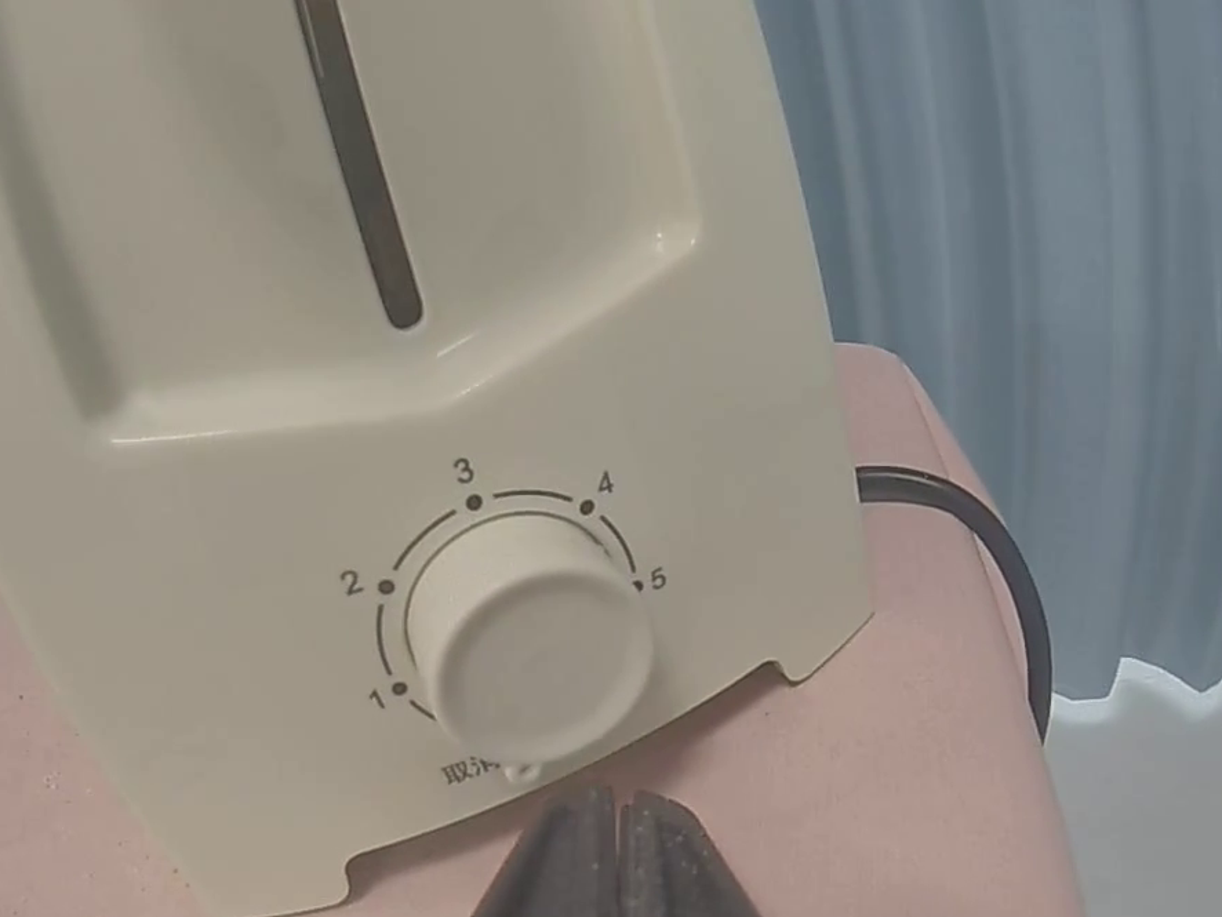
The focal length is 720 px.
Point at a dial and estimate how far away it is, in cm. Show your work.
Location: (539, 658)
Endpoints: (420, 689), (639, 595)
Size in pixels = sqrt((639 - 420)^2 + (689 - 595)^2) = 238 px
True size ≈ 2.8 cm
Depth = focal length * true size / size in pixels = 720 * 2.8 / 238 = 8.5 cm
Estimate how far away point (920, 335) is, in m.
0.773
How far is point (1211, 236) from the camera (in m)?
0.622
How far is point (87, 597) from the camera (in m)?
0.073
